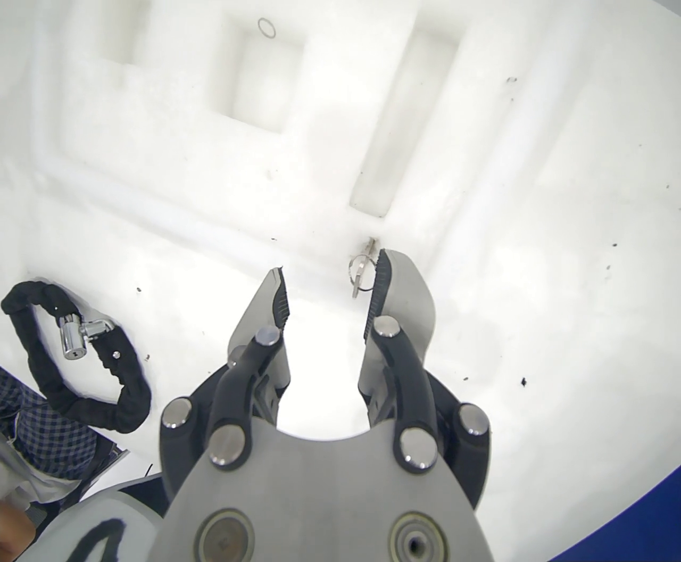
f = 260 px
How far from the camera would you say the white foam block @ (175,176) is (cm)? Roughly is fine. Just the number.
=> 17
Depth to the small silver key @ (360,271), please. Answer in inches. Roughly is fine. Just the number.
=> 6
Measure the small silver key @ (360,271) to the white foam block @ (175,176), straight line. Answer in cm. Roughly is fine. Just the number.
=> 14
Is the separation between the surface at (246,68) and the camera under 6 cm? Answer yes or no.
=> no
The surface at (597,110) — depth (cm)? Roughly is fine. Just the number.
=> 13
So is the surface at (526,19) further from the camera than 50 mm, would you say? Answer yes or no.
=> yes
